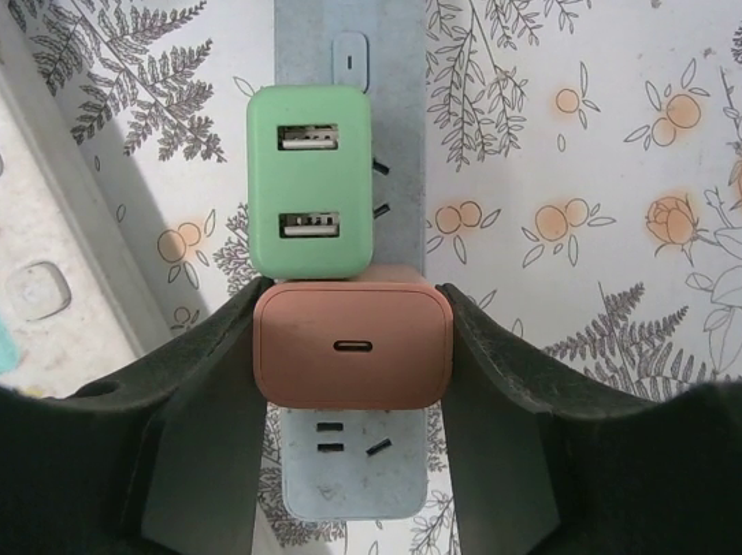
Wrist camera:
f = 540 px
<question>the salmon USB-C plug at pixel (353, 343) or the grey power strip at pixel (347, 8) nearer to camera
Tell me briefly.</question>
<answer>The salmon USB-C plug, I think.</answer>
<question>Length of the straight line joining the green two-port USB plug at pixel (310, 200) and the grey power strip at pixel (347, 8)? Tell me briefly.</question>
<answer>roughly 7.0 centimetres</answer>
<question>Measure the width of the green two-port USB plug at pixel (310, 200) from the image. Answer in a sentence.</question>
<answer>I'd estimate 2.5 centimetres.</answer>
